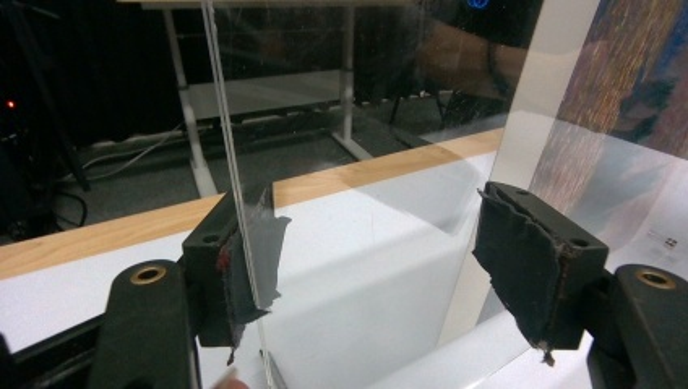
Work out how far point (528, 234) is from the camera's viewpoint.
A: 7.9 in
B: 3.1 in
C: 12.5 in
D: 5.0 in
B
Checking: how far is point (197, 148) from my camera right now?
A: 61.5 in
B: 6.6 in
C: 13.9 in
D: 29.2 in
A
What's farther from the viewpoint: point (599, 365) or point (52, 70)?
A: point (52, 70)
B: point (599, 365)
A
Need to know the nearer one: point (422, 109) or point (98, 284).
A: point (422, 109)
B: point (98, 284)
A
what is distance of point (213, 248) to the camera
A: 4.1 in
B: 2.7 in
B
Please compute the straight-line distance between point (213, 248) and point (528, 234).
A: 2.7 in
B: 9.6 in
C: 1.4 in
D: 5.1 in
A
